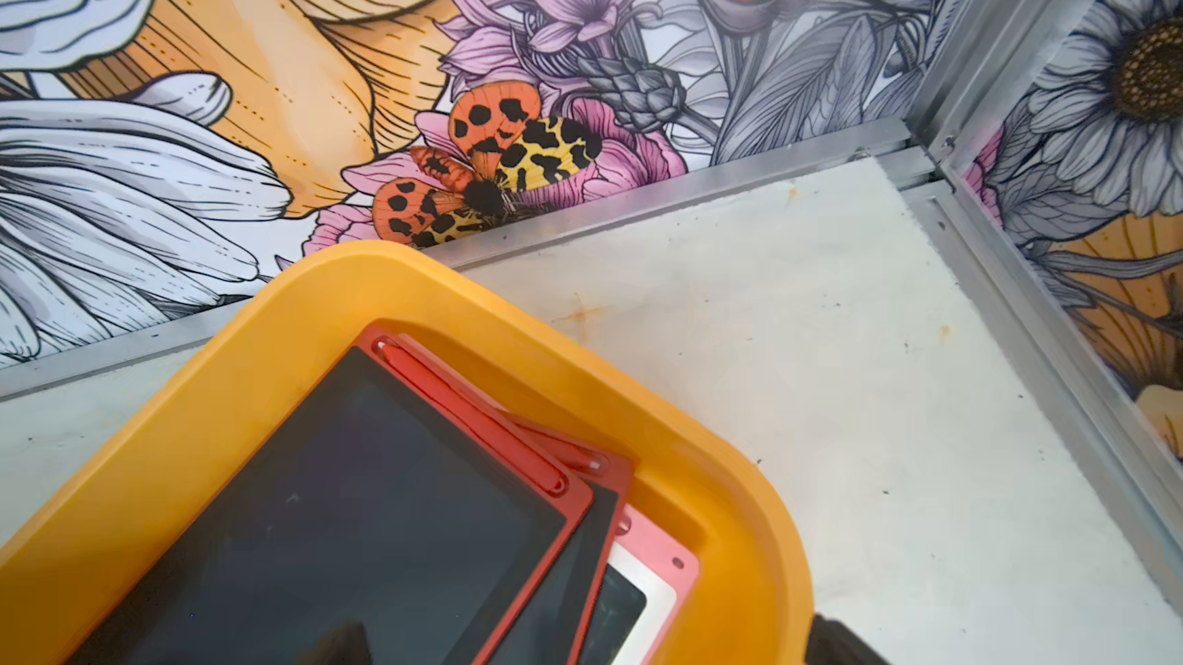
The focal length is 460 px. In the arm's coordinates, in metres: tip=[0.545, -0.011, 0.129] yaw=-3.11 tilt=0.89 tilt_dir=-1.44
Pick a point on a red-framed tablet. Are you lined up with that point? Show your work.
Red-framed tablet: at (399, 516)
Going straight down, the gripper lands at: (621, 621)
Gap right in the picture ≈ -0.101 m
Gap up in the picture ≈ 0.039 m
Picture right, in the arm's axes = (cos(yaw), sin(yaw)) = (cos(-3.11), sin(-3.11)) = (-1.000, -0.032)
Picture up, in the arm's axes = (-sin(yaw), cos(yaw)) = (0.032, -1.000)
Move = gap right * picture right + gap up * picture up = -0.101 * (-1.000, -0.032) + 0.039 * (0.032, -1.000) = (0.102, -0.036) m
New position = tip + move = (0.545, -0.011) + (0.102, -0.036) = (0.647, -0.047) m
Distance to move = sqrt(0.102^2 + (-0.036)^2) = 0.108 m
Lined up (within 0.02 m)? 0.108 >= 0.02, so no
